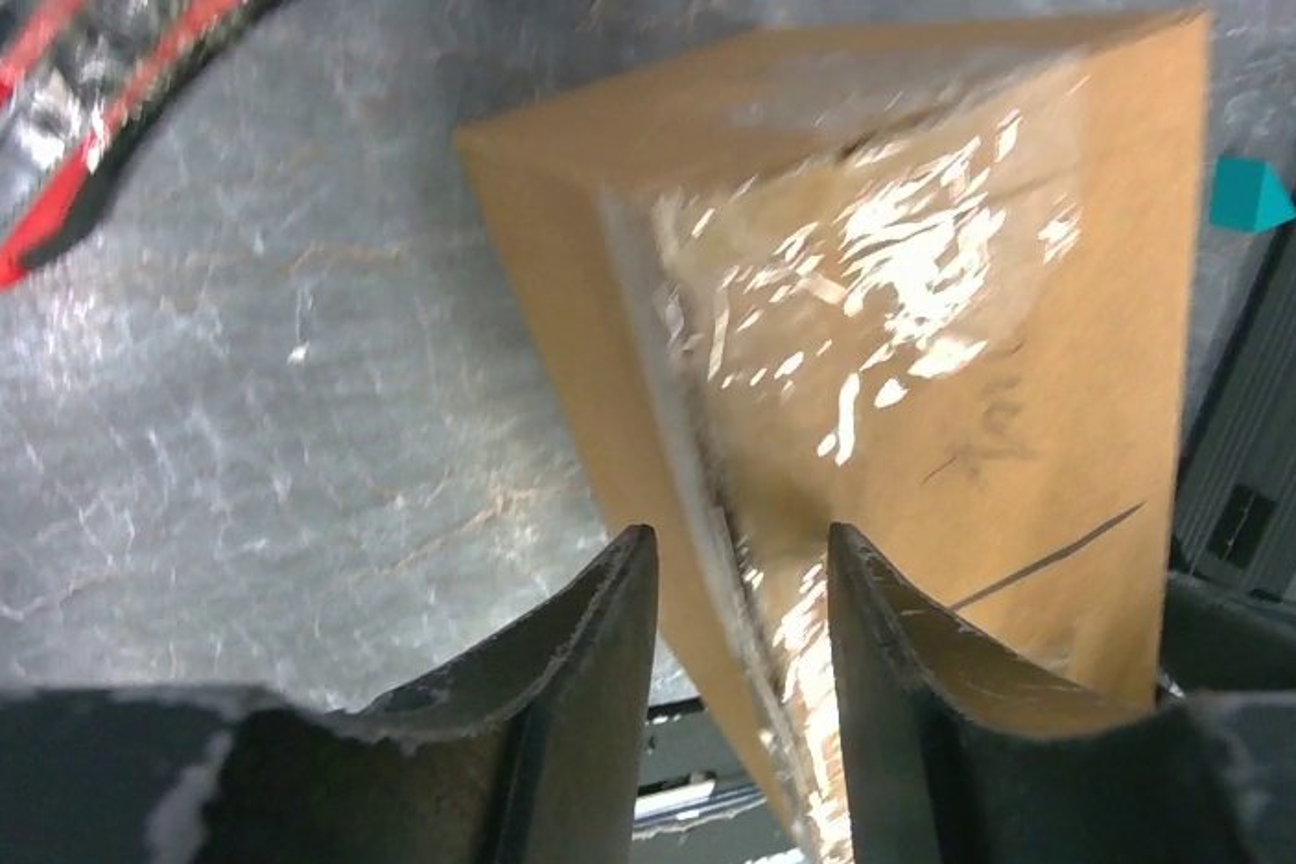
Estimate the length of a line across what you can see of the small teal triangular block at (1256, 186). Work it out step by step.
Physical size ≈ 3.4 cm
Endpoints: (1249, 232), (1260, 161)
Size in the image = √((1260 − 1249)² + (232 − 161)²) = 72 px
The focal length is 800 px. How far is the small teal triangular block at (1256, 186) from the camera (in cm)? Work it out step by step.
Depth = focal length × physical size ÷ size in the image = 800 × 3.4 ÷ 72 = 37.8 cm
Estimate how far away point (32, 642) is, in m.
0.233
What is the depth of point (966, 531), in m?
0.167
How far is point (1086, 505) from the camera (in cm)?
18.1
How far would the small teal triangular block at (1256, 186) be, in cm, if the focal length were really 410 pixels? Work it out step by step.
Depth = focal length × physical size ÷ size in the image = 410 × 3.4 ÷ 72 = 19.4 cm
